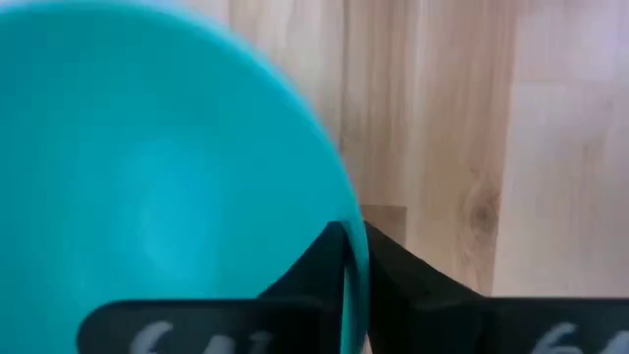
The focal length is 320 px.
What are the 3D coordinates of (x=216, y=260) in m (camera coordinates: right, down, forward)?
(-0.046, 0.037, 0.146)

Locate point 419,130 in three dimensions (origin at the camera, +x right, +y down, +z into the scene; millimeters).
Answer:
(48, -24, 151)

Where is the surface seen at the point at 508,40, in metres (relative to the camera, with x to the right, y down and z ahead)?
(0.087, -0.064, 0.144)

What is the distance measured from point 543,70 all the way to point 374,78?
0.08 metres

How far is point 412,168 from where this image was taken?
6.01 inches

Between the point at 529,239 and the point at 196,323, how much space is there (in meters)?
0.17

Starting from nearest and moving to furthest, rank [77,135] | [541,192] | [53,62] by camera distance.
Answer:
[53,62], [77,135], [541,192]

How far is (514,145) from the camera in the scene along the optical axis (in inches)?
5.85

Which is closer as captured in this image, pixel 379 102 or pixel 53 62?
pixel 53 62

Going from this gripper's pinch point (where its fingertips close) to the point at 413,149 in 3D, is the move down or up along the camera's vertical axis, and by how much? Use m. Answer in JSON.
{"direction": "up", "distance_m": 0.034}

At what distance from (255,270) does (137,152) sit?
7.3 centimetres

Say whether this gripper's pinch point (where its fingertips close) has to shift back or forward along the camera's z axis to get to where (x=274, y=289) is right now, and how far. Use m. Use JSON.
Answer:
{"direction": "back", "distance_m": 0.048}

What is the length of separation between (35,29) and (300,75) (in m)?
0.10

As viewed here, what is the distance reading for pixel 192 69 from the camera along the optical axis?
0.360ft

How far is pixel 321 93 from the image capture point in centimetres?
15.2

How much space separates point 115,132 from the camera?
13.0 cm

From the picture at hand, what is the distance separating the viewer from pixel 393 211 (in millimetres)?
155

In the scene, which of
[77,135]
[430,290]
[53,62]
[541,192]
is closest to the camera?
[430,290]

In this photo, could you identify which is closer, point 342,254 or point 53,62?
point 342,254

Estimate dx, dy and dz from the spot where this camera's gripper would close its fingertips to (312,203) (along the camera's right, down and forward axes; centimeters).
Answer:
(-1.2, -1.1, 0.8)

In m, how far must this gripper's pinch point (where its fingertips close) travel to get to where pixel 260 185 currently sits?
0.04

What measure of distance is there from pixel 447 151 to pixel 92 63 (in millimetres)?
148

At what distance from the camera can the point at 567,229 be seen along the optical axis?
151mm

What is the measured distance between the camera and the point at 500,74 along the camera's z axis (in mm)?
146

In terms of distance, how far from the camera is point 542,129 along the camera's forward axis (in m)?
0.15

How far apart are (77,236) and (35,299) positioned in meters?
0.03

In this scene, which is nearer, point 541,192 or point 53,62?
point 53,62
